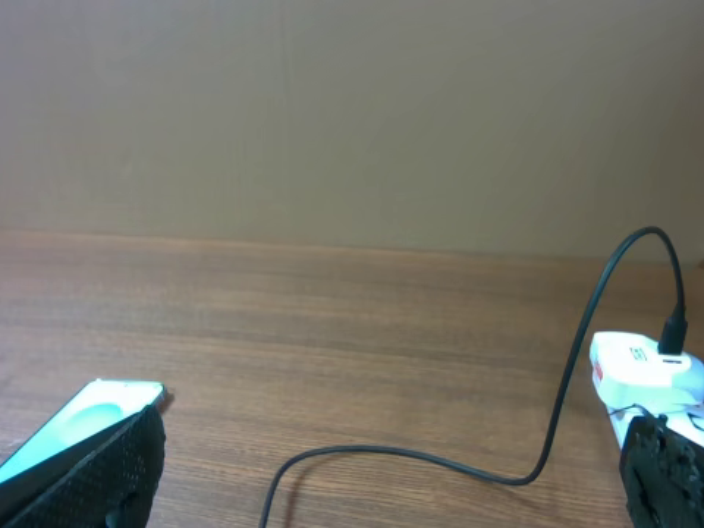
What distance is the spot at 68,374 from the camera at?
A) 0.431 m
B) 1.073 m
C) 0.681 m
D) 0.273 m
A) 0.431 m
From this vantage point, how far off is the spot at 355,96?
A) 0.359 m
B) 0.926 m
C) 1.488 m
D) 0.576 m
D) 0.576 m
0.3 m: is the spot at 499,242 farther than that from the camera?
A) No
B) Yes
B) Yes
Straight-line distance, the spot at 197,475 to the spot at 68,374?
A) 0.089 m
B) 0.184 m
B) 0.184 m
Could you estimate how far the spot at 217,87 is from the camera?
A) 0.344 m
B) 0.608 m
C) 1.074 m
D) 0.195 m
B) 0.608 m
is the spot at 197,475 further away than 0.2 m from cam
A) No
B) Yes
B) Yes
